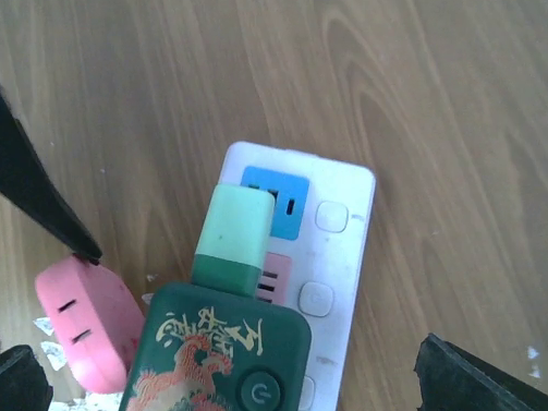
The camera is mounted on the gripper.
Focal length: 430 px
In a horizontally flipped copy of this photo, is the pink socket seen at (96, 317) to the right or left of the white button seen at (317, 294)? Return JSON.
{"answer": "right"}
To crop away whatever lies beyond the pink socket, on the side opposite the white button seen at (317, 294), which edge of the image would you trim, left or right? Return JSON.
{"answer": "left"}
